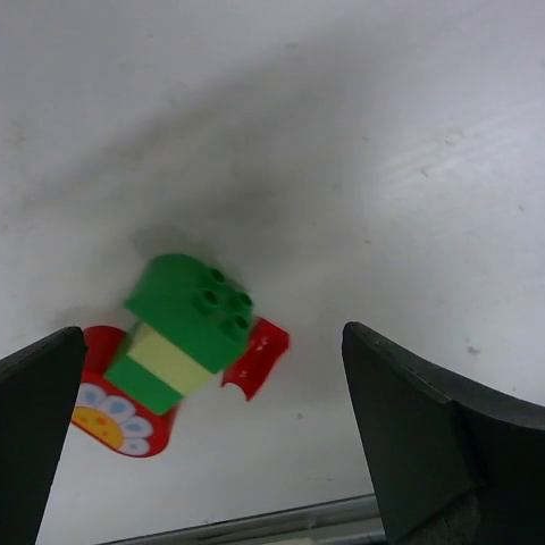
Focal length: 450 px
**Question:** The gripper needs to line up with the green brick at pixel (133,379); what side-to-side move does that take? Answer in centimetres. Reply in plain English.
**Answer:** 3.5 centimeters to the left, approximately.

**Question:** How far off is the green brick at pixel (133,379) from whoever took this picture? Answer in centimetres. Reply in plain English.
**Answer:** Depth: 18.9 centimeters.

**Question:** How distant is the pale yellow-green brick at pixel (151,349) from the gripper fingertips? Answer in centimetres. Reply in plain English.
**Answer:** About 4.0 centimeters.

